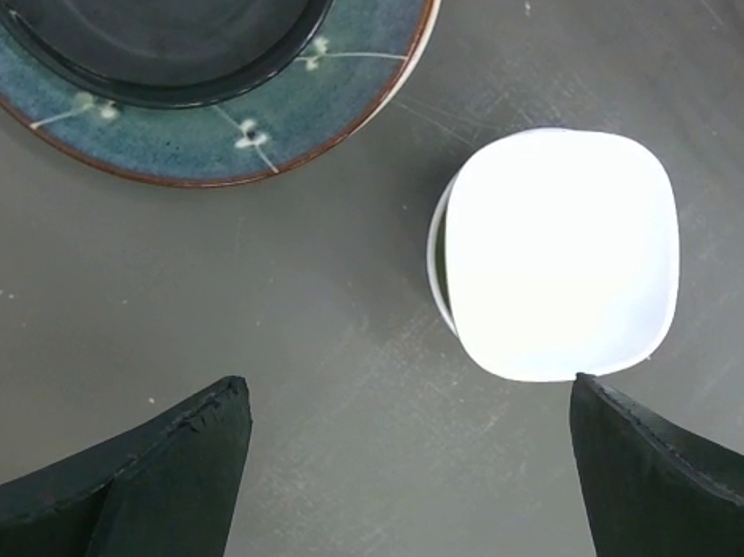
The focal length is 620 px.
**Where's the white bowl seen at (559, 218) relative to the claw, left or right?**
I'm going with right.

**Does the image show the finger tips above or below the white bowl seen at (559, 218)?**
The finger tips appear below the white bowl seen at (559, 218) in the image.

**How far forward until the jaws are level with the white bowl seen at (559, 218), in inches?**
4.5 in from the fingertips.

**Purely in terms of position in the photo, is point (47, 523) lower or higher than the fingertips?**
In the photo, point (47, 523) appears lower than the fingertips.

